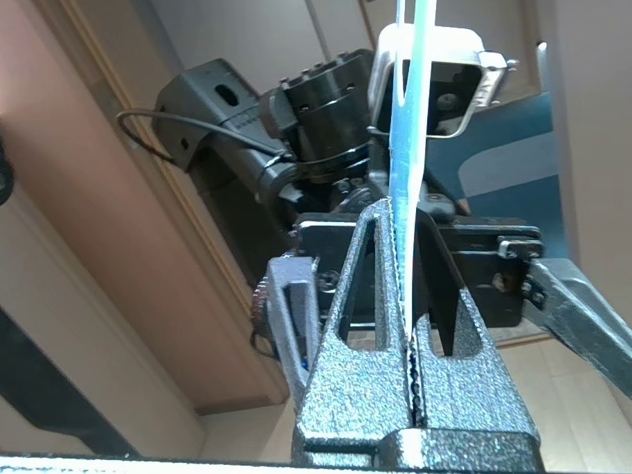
> Distance between pixel (125, 183) and pixel (560, 392) please
Give it in mm.
1151 millimeters
> Distance between pixel (312, 248) and pixel (265, 110) please
Give it in mm.
116 millimeters
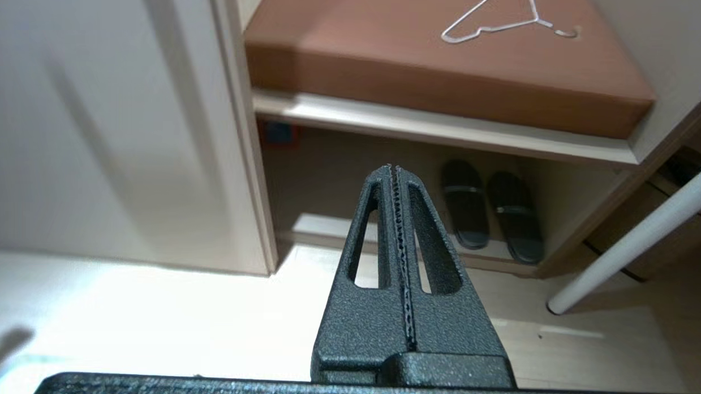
> Distance between pixel (531, 341) and pixel (609, 290) please
Give it in mm.
280 millimeters
> Distance between pixel (99, 176) and pixel (654, 289) please
Give it in mm.
1300 millimeters
